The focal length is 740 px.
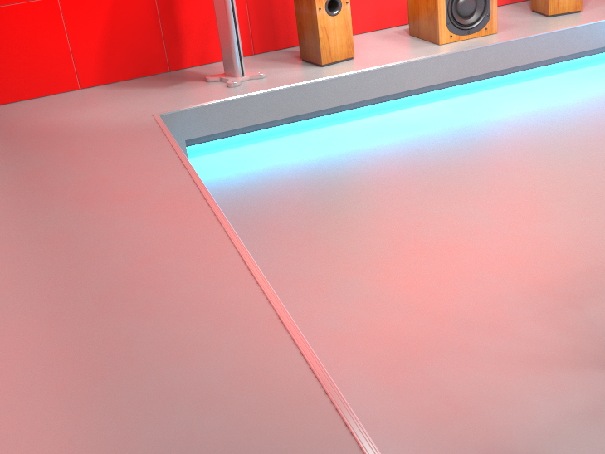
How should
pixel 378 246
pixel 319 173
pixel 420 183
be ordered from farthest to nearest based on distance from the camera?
1. pixel 319 173
2. pixel 420 183
3. pixel 378 246

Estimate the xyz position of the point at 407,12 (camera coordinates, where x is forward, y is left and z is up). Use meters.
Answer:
(4.45, -0.64, 1.31)

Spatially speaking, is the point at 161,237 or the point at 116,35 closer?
the point at 161,237

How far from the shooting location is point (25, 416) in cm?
154

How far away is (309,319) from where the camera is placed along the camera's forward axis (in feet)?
7.18

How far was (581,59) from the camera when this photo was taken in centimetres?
426

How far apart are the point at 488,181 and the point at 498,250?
56 cm

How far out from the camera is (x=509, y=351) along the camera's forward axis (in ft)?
6.40

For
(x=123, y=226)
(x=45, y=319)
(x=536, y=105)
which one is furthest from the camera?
(x=536, y=105)

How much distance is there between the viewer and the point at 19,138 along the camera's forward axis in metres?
3.30

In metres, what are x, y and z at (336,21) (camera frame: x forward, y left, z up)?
(3.75, -0.17, 1.06)

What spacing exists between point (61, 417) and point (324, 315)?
0.88 metres

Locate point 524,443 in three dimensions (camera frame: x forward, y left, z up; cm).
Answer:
(166, -49, -48)

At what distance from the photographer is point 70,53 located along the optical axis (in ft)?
12.8

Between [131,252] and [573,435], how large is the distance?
1.26m

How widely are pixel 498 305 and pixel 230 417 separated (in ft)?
3.25

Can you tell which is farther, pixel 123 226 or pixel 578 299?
pixel 123 226

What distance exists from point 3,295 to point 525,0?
3.88m

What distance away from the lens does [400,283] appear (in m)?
2.31

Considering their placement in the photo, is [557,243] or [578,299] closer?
[578,299]

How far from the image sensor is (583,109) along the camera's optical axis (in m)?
3.52

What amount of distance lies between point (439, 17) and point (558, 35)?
66 centimetres

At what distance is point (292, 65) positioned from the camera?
3.92m
